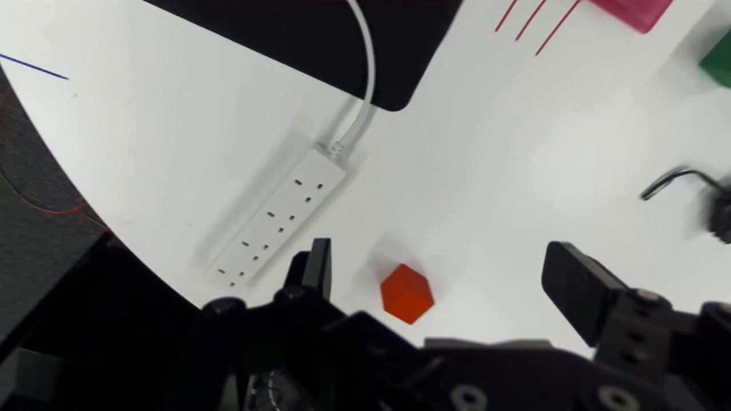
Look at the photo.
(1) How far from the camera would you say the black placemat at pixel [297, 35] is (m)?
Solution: 0.387 meters
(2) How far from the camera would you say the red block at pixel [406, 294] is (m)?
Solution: 0.501 meters
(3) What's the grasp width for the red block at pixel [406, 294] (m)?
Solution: 0.069 meters
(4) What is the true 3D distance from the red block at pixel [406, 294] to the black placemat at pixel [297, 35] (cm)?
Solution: 32.9 centimeters
